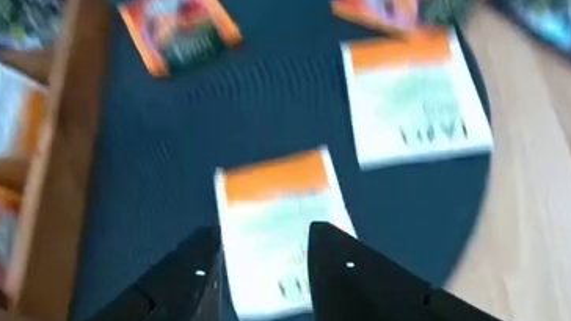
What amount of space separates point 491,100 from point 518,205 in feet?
0.21

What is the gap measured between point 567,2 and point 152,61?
0.25 metres

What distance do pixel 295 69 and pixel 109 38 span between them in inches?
5.41

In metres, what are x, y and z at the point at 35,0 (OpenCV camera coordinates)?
(-0.167, -0.108, 0.318)

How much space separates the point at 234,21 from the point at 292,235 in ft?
0.54

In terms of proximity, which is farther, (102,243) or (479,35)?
(479,35)

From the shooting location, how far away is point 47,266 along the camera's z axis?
0.787ft

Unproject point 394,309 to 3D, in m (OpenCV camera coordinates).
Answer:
(0.014, 0.020, 0.071)

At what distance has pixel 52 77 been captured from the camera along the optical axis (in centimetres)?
27.2

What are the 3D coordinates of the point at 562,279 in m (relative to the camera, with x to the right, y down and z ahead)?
(0.122, 0.054, 0.248)

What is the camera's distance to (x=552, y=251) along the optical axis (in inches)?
10.03

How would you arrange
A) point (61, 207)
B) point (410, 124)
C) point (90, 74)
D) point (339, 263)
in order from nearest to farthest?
point (339, 263) → point (61, 207) → point (410, 124) → point (90, 74)

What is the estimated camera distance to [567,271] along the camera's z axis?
249 millimetres

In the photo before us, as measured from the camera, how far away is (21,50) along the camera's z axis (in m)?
0.29

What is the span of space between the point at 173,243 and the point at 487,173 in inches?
6.48

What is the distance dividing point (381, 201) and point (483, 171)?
0.175ft

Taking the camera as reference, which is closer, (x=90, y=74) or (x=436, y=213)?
(x=436, y=213)

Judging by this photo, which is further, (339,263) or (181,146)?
(181,146)

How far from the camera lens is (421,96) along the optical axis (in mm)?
297

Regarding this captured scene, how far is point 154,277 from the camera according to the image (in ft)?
0.25

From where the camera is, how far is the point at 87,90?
31.0 centimetres

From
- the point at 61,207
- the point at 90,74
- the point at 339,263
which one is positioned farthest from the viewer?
the point at 90,74

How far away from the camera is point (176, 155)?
0.29 metres
